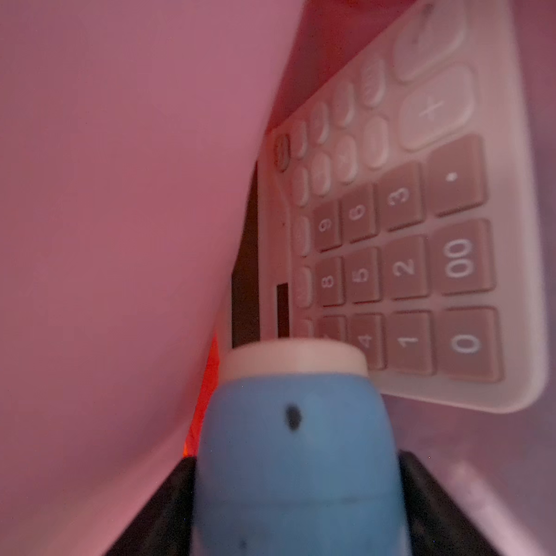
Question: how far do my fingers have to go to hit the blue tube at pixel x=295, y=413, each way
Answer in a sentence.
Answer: The fingertips need to go 0.1 centimetres to the right, 3.2 centimetres up and 1.0 centimetres back.

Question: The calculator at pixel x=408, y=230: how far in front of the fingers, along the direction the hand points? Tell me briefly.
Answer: Approx. 3.4 centimetres.

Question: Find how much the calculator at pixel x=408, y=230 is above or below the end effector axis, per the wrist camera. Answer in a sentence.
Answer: Go 5.9 centimetres up.

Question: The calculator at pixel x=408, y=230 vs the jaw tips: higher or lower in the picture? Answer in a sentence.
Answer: In the picture, the calculator at pixel x=408, y=230 appears higher than the jaw tips.

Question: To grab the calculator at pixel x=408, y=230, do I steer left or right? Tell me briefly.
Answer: Right.

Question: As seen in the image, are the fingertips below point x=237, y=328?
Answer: Yes.

